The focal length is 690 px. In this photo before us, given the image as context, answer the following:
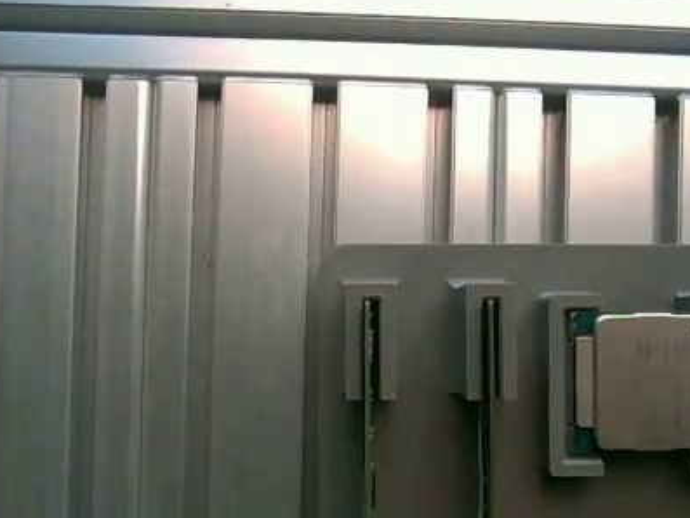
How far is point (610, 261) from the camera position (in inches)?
8.98

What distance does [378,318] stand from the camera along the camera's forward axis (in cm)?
20.5

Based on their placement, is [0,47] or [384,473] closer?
[384,473]

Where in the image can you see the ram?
(369, 468)

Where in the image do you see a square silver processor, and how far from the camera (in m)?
(656,385), 0.209 m

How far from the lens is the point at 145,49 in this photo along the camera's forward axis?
0.244 meters

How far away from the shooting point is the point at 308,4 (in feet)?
0.802

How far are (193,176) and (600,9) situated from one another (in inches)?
6.04

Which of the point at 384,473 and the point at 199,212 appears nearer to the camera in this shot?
the point at 384,473

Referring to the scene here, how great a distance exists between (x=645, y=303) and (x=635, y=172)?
1.83 inches

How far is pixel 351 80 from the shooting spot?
24.3 centimetres

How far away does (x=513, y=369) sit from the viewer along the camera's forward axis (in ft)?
0.660

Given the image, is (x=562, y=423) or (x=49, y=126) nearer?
(x=562, y=423)

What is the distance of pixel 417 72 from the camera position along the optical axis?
243mm

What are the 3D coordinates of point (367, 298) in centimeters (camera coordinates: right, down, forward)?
(0.7, 1.2, 20.4)

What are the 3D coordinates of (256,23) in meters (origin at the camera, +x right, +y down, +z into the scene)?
(-0.031, -0.081, 0.245)

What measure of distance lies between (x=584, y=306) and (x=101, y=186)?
6.58 inches

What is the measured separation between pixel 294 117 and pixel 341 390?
9.5 cm

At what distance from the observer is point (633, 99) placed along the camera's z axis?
0.792ft
